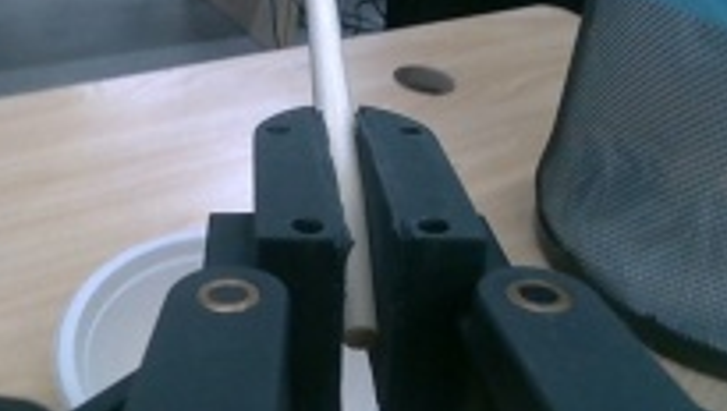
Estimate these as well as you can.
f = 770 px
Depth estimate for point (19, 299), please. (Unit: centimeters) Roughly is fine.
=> Point (19, 299) is at a depth of 34 centimeters.
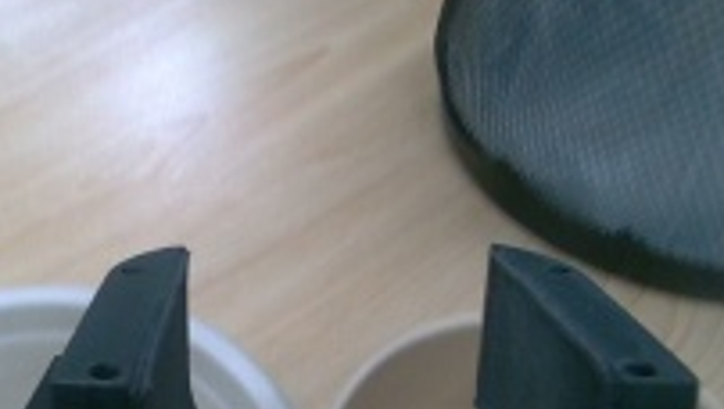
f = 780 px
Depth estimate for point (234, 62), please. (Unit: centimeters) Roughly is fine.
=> Point (234, 62) is at a depth of 34 centimeters.
